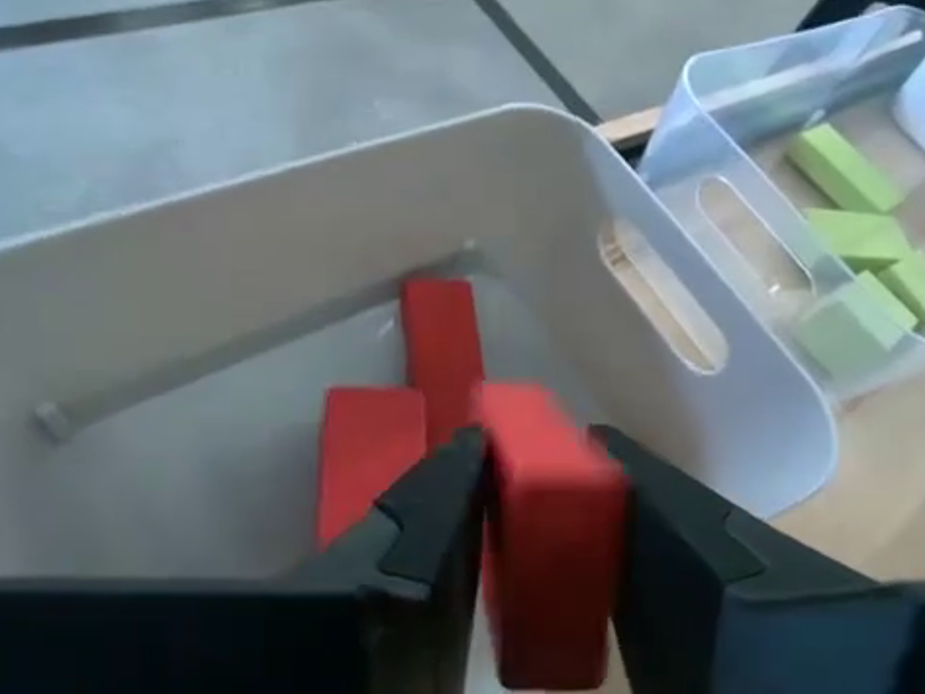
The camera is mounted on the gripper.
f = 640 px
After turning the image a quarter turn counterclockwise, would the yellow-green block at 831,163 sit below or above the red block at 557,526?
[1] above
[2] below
[1] above
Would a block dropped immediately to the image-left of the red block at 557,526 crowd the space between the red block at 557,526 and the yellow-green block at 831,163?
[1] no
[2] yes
[1] no
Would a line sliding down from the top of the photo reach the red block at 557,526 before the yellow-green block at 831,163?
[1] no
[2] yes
[1] no
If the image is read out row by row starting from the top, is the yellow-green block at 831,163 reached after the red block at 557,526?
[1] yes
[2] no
[2] no
